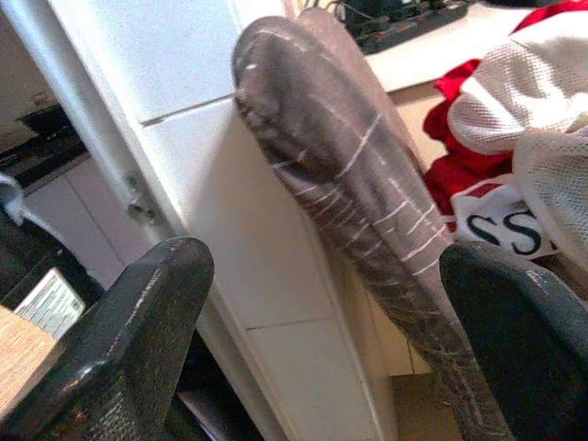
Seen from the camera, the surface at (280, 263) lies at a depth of 426 mm.
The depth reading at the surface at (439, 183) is 305 mm.
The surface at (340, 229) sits 235 mm from the camera.
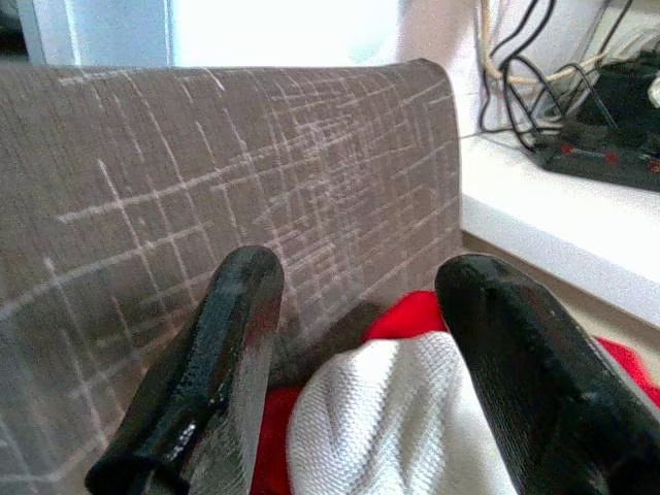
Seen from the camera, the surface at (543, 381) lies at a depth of 60 mm.
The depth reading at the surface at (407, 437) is 128 mm.
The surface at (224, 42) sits 227 mm from the camera.
